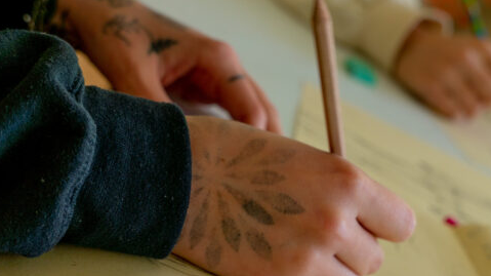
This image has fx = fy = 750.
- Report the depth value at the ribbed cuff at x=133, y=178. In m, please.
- about 0.317 m
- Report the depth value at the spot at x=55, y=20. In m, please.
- about 0.469 m
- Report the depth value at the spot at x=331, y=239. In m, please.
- about 0.331 m
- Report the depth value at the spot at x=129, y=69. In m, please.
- about 0.429 m
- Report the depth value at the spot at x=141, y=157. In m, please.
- about 0.320 m
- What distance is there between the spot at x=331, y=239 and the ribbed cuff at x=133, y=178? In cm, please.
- about 9.0 cm
